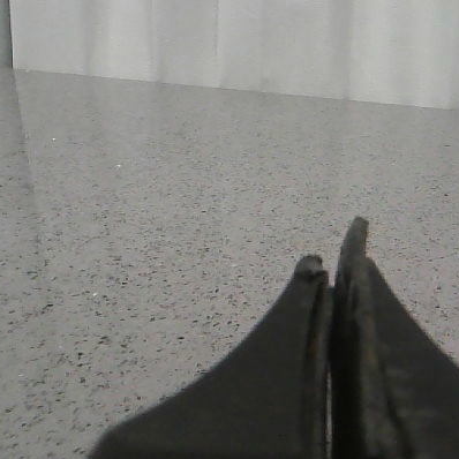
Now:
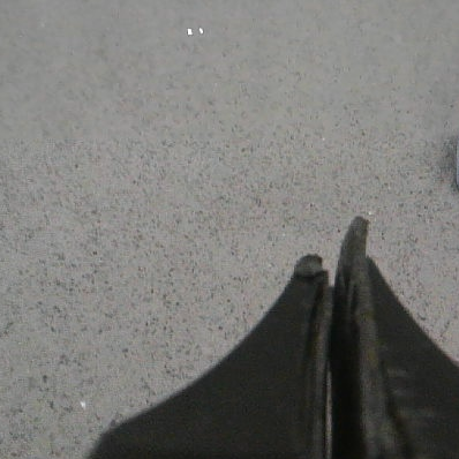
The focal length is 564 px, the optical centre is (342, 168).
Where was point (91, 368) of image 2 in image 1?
[135, 351]
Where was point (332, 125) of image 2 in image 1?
[412, 187]
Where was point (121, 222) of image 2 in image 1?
[186, 238]
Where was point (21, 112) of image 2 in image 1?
[96, 163]
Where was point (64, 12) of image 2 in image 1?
[148, 112]
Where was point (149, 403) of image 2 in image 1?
hidden
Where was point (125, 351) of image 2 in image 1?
[178, 339]
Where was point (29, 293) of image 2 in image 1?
[74, 284]
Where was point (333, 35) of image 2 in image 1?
[405, 135]
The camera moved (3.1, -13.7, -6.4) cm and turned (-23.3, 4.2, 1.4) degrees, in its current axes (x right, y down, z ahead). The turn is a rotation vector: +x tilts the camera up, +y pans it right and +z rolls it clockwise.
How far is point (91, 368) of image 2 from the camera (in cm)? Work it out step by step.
Match in image 1: (135, 351)
Lens distortion: small
Corrected for the turn = (135, 351) rotated by (23.3, -4.2, -1.4) degrees = (99, 123)
Parallax in y = 123 - 368 = -245 px
Pixels from centre = 123 - 168 = -45 px
Depth = (focal length × move down - pixels from centre × move ahead) / parallax = (564 × (-13.7) - (-45) × (-6.4)) / (-245) = (-7726.8 - 288) / (-245) = -8014.8 / (-245) = 32.7 cm
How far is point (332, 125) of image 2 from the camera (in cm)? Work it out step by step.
Match in image 1: (412, 187)
Lens distortion: small
Corrected for the turn = (412, 187) rotated by (23.3, -4.2, -1.4) degrees = (371, -53)
Parallax in y = -53 - 125 = -178 px
Pixels from centre = -53 - 168 = -221 px
Depth = (focal length × move down - pixels from centre × move ahead) / parallax = (564 × (-13.7) - (-221) × (-6.4)) / (-178) = (-7726.8 - 1414.4) / (-178) = -9141.2 / (-178) = 51.4 cm
